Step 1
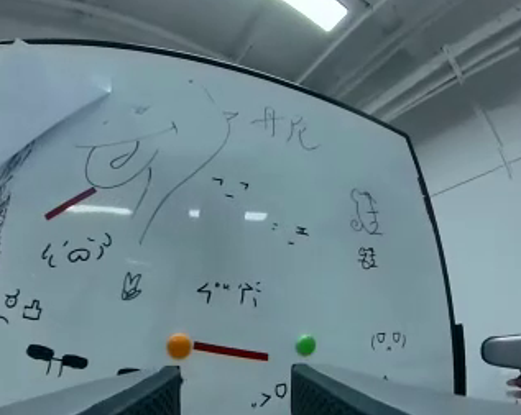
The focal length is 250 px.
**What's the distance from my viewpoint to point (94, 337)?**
About 23.4 centimetres from the camera.

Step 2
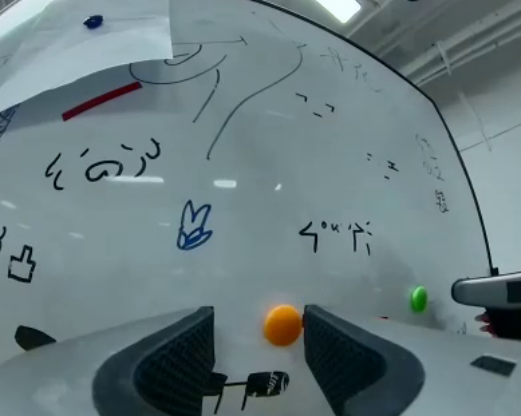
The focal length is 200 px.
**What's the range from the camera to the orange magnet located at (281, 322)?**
The depth is 13.4 centimetres.

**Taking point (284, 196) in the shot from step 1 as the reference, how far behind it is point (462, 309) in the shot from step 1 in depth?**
It's 109.9 centimetres deeper.

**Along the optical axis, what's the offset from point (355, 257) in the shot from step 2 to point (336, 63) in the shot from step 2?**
Roughly 13.7 centimetres farther from the camera.

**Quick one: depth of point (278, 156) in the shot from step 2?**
About 19.2 centimetres.

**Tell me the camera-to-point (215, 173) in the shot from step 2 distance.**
Roughly 16.3 centimetres from the viewpoint.

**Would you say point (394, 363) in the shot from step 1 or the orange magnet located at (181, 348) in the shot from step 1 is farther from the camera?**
Point (394, 363) in the shot from step 1 is the more distant one.

